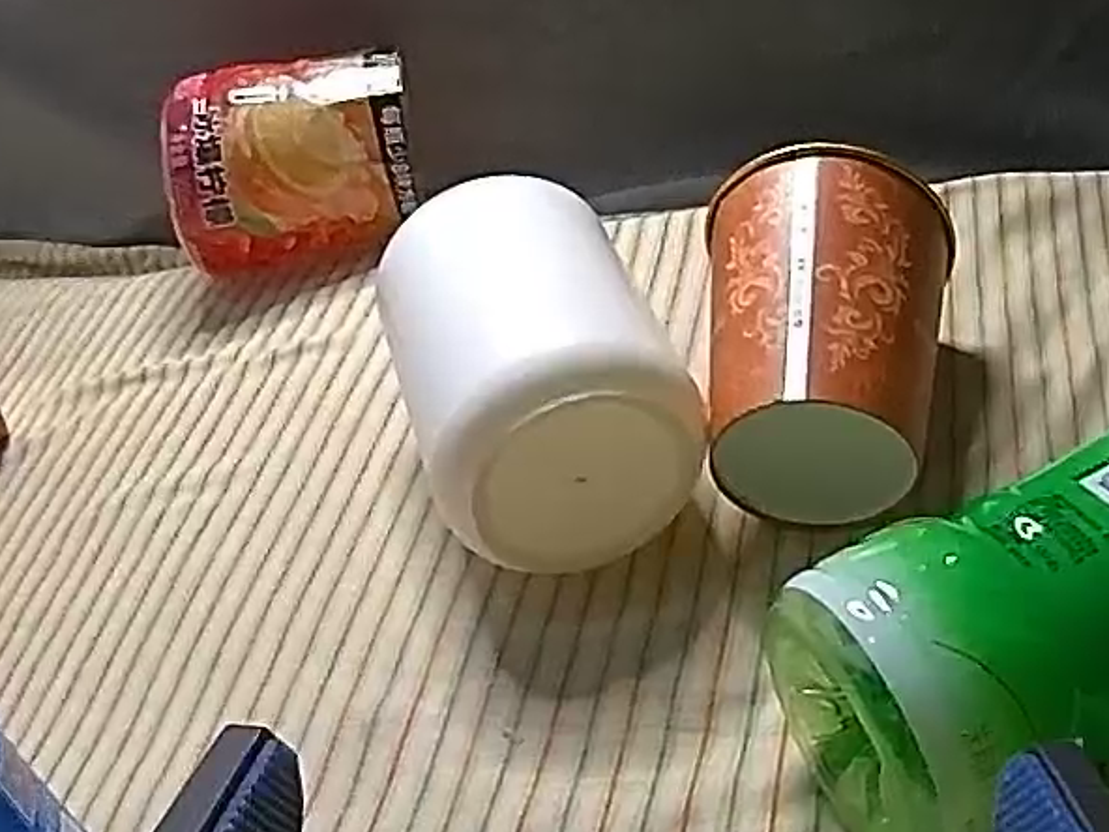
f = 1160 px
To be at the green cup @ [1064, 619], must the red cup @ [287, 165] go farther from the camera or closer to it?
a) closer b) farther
a
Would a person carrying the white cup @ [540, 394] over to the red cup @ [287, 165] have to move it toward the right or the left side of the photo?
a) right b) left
b
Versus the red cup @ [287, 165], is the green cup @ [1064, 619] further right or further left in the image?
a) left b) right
b
